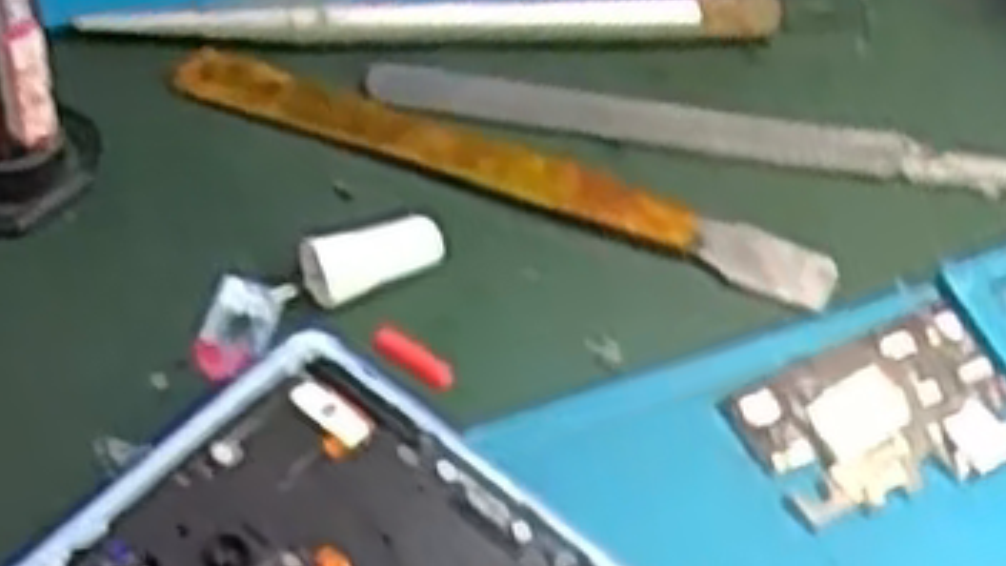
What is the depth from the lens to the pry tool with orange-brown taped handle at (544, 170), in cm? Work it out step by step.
Edge pixels: (180, 60), (837, 289)
Physical size across the line of sight ≈ 12.2 cm
Apparent size = √((837 - 180)² + (289 - 60)²) = 696 px
Focal length ≈ 1890 px
Depth = focal length · physical size / apparent size = 1890 · 12.2 / 696 = 33.1 cm
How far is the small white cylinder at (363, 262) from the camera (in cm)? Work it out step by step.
Edge pixels: (300, 278), (446, 245)
Physical size across the line of sight ≈ 2.5 cm
Apparent size = √((446 - 300)² + (278 - 245)²) = 150 px
Depth = focal length · physical size / apparent size = 1890 · 2.5 / 150 = 31.5 cm
